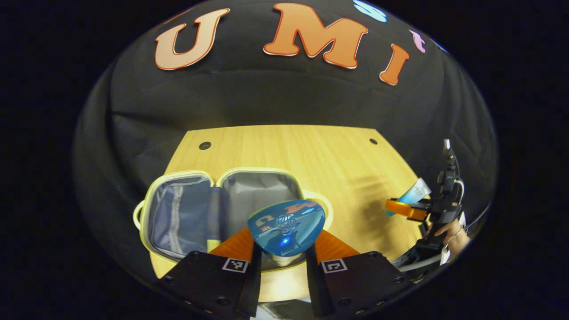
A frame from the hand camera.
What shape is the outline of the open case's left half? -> A rounded rectangle
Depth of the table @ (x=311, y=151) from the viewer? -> It's about 22.5 inches away.
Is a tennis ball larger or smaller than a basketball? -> A tennis ball is smaller than a basketball.
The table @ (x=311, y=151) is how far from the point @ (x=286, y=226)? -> Somewhere around 20.0 inches.
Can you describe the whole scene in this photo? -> A fisheye view shows a light wooden table in front of a dark cloth backdrop with large letters on it. An open case with pale yellow edges lies on the table, and a gripper with orange fingers is at the bottom with a shiny blue item. Another dark robotic device with an orange part is at the right.
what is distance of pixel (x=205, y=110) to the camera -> Approximately 20.5 inches.
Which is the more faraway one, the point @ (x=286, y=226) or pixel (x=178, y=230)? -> Pixel (x=178, y=230), I'd say.
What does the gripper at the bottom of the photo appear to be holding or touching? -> It appears to be holding a shiny blue item with a rounded top.
